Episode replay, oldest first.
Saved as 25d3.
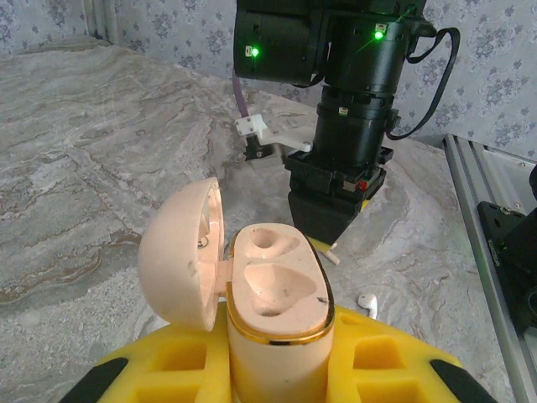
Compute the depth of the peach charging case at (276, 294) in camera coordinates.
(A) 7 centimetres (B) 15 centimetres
(A) 7 centimetres
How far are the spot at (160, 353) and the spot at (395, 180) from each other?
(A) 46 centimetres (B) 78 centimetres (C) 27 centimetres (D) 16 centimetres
(A) 46 centimetres
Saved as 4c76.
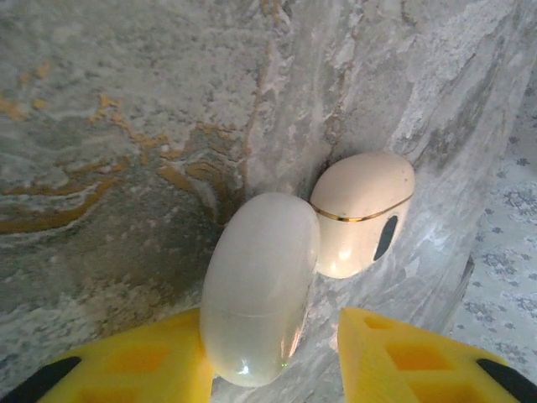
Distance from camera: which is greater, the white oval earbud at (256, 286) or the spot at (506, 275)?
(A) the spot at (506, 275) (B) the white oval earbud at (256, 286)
(A) the spot at (506, 275)
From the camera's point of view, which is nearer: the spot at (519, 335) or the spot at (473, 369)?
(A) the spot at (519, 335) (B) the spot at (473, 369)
(B) the spot at (473, 369)
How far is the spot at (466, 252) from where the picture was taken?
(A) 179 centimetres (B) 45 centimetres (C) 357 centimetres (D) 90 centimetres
(B) 45 centimetres
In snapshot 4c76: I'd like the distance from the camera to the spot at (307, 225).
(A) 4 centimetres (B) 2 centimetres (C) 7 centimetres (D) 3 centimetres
(C) 7 centimetres
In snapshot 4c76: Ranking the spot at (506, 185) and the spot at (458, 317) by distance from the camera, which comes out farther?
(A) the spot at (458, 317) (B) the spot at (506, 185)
(A) the spot at (458, 317)
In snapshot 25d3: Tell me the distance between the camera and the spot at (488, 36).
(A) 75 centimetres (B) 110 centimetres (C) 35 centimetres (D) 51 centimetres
(D) 51 centimetres
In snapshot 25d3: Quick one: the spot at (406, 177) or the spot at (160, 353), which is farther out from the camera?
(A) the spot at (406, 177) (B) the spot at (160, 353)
(A) the spot at (406, 177)
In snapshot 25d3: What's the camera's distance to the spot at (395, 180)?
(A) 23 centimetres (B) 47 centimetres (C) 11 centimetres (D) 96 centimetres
(B) 47 centimetres
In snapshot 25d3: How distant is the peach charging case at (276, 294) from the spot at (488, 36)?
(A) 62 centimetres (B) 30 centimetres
(A) 62 centimetres
